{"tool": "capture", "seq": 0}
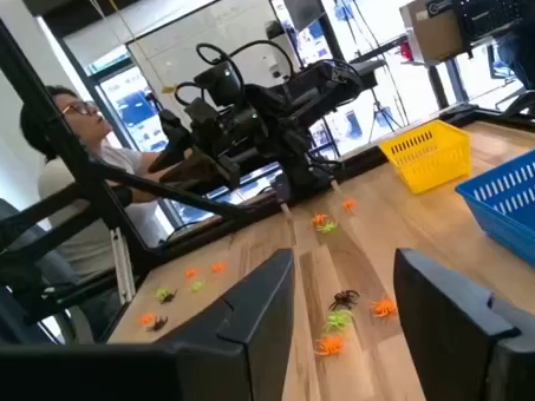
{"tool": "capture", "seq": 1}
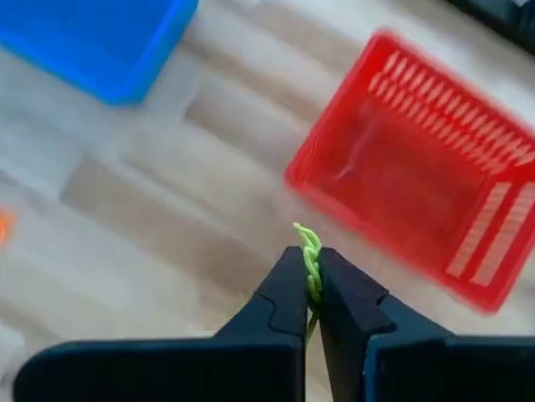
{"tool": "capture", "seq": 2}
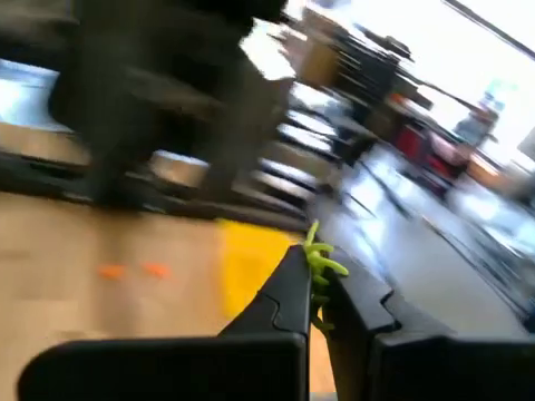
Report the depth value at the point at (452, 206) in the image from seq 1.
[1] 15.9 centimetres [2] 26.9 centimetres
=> 2
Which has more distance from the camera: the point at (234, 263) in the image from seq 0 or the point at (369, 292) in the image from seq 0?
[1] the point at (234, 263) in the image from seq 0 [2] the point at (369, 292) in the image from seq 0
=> 1
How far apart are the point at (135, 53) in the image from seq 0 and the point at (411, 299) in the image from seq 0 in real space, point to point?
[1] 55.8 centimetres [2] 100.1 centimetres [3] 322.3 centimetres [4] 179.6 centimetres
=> 3
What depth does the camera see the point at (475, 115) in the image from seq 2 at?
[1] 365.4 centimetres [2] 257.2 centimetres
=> 1
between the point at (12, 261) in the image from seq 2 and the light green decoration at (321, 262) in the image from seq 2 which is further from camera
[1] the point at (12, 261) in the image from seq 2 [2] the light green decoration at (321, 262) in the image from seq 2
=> 1
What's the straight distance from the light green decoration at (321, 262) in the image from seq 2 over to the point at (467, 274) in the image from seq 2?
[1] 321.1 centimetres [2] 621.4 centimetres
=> 1
